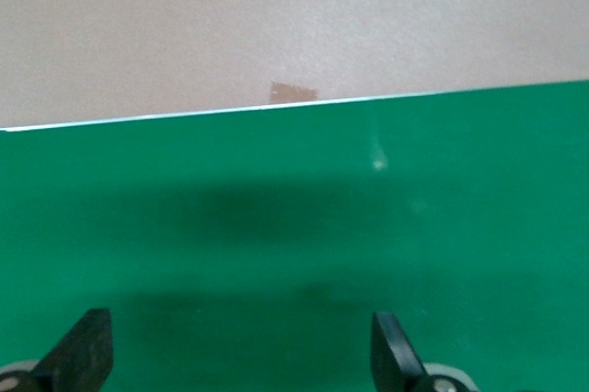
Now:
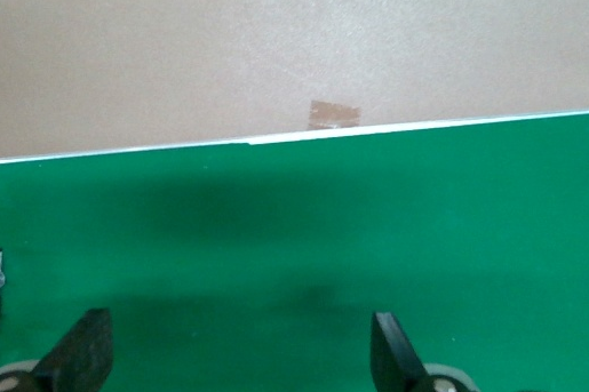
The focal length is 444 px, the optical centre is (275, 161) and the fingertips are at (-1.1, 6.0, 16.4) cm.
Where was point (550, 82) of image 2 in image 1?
[501, 65]
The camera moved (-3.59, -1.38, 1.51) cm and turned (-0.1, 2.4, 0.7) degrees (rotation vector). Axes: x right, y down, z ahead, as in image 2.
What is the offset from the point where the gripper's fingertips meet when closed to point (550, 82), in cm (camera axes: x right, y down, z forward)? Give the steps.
Same point in image 1: (501, 65)
Lens distortion: small
Corrected for the turn = (501, 65) rotated by (0.1, -2.4, -0.7) degrees = (477, 64)
Parallax in x = 477 − 550 = -73 px
Pixels from centre = 477 − 275 = 202 px
Depth = (focal length × move right − pixels from centre × move ahead) / parallax = (444 × (-3.59) − 202 × 1.51) / (-73) = (-1593.96 − 305.02) / (-73) = -1898.98 / (-73) = 26.0 cm
Right of the camera ≈ 16.3 cm
Down from the camera ≈ -4.7 cm
Offset = (right, down, depth) − fingertips = (16.3, -4.7, 26.0) − (-1.1, 6.0, 16.4) = (17.4, -10.7, 9.6) cm
Between the fingers? no
